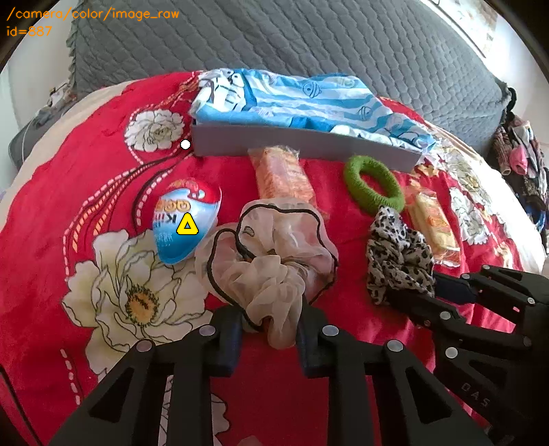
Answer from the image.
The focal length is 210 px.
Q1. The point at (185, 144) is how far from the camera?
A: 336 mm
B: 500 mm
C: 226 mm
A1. C

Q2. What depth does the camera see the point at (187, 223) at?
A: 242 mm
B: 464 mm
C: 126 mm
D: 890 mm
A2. C

